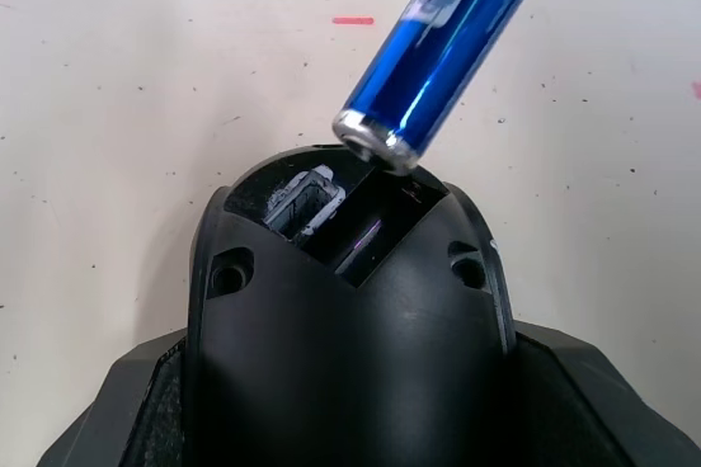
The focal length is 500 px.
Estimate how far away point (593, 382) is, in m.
0.066
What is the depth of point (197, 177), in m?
0.120
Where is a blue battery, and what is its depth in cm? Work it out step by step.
Pixel: (403, 98)
Opposite edges: (390, 34), (467, 84)
Size in the image = sqrt((467 - 390)^2 + (84 - 34)^2) = 92 px
True size: about 1.3 cm
Distance from the camera = focal length * true size / size in the image = 500 * 1.3 / 92 = 7.1 cm
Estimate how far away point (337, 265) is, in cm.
8.4
